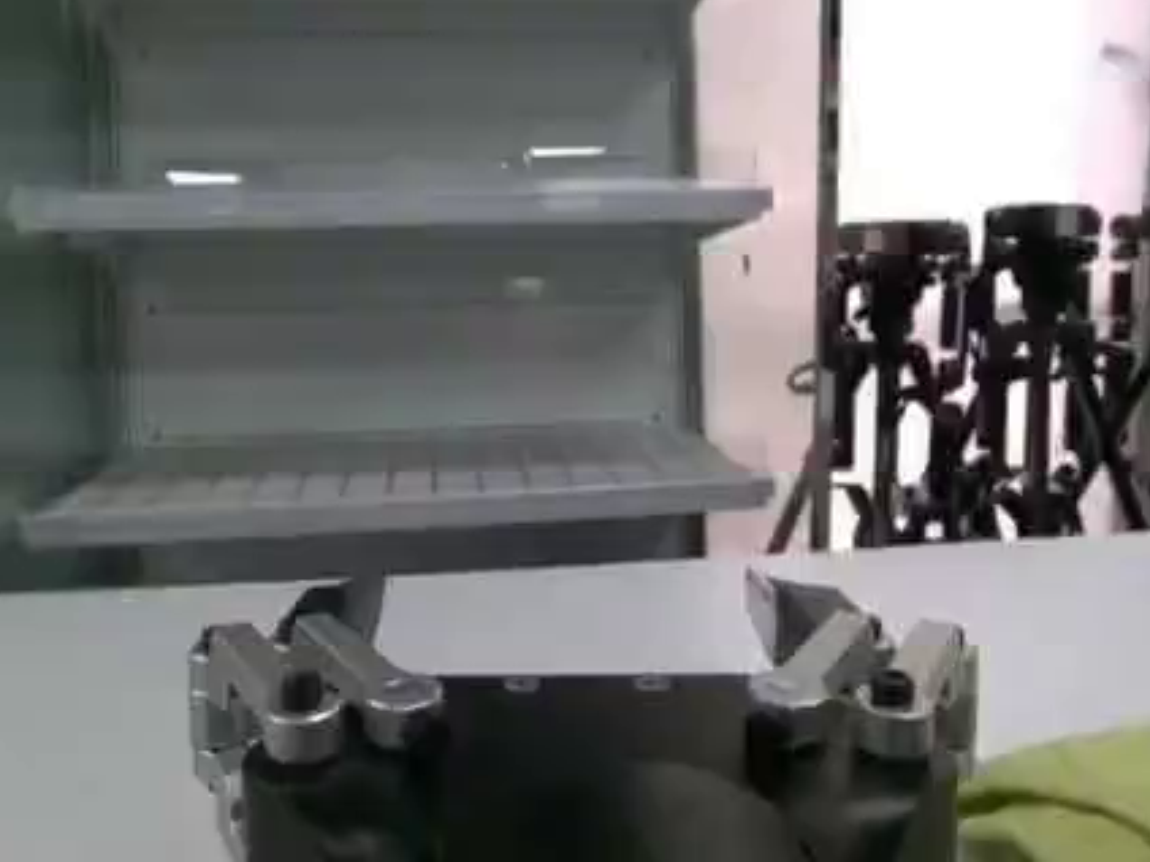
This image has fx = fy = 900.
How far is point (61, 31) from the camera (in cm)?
122.7
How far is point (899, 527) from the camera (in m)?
1.266
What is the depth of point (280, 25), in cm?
137.6
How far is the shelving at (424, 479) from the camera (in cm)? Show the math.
True span ≈ 87.6 cm
Edges: (64, 498), (733, 463)
Span in the image = √((733 − 64)² + (498 − 463)²) = 670 px
Distance from the camera = focal length × true span ÷ span in the image = 900 × 87.6 ÷ 670 = 117.7 cm
